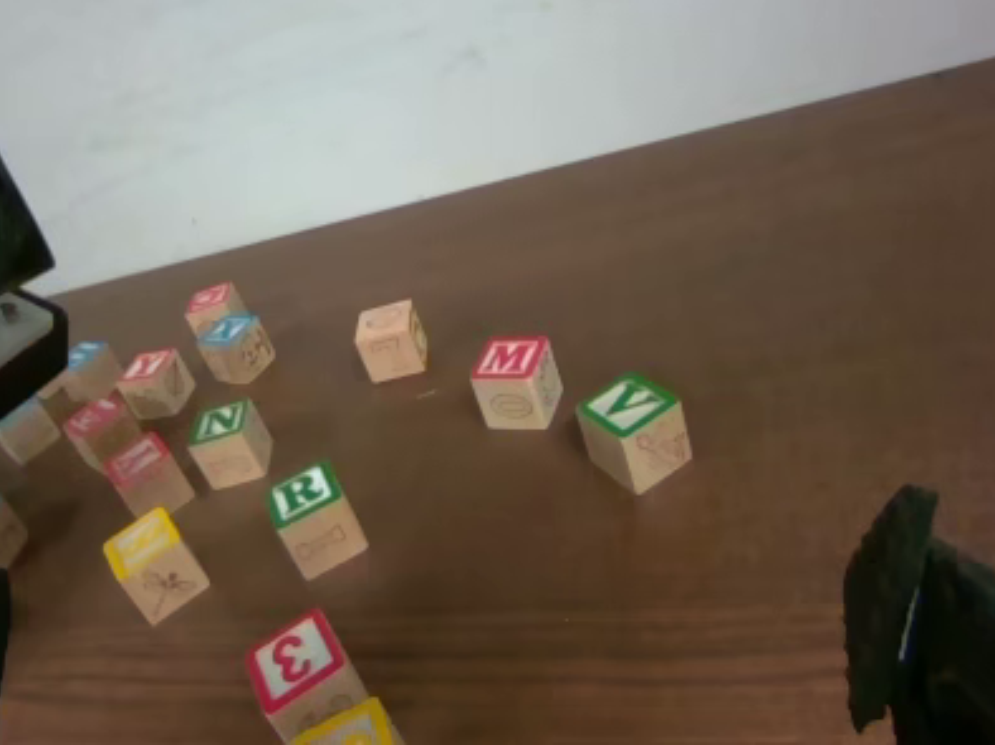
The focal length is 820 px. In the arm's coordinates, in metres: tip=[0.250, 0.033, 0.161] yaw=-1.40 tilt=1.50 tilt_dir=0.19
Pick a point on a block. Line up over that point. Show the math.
Block: pixel (635, 433)
Where the gripper would land: below the image
Offset right in the image ≈ 0.046 m
Offset up in the image ≈ 0.179 m
Image right, in the arm's axes = (cos(yaw), sin(yaw)) = (cos(-1.40), sin(-1.40)) = (0.170, -0.985)
Image up, in the arm's axes = (-sin(yaw), cos(yaw)) = (0.985, 0.170)
Move = offset right × image right + offset up × image up = 0.046 × (0.170, -0.985) + 0.179 × (0.985, 0.170) = (0.184, -0.015) m
New position = tip + move = (0.250, 0.033) + (0.184, -0.015) = (0.434, 0.018) m
Length of the move = √(0.184² + (-0.015)²) = 0.185 m
Lined up before moving (within 0.02 m)? 0.185 ≥ 0.02, so no
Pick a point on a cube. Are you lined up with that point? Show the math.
Cube: pixel (518, 387)
Where the gripper would land: below the image
Offset right in the image ≈ 0.008 m
Offset up in the image ≈ 0.232 m
Image right, in the arm's axes = (cos(yaw), sin(yaw)) = (cos(-1.40), sin(-1.40)) = (0.170, -0.985)
Image up, in the arm's axes = (-sin(yaw), cos(yaw)) = (0.985, 0.170)
Move = offset right × image right + offset up × image up = 0.008 × (0.170, -0.985) + 0.232 × (0.985, 0.170) = (0.230, 0.032) m
New position = tip + move = (0.250, 0.033) + (0.230, 0.032) = (0.480, 0.065) m
Length of the move = √(0.230² + 0.032²) = 0.232 m
Lined up (within 0.02 m)? 0.232 ≥ 0.02, so no
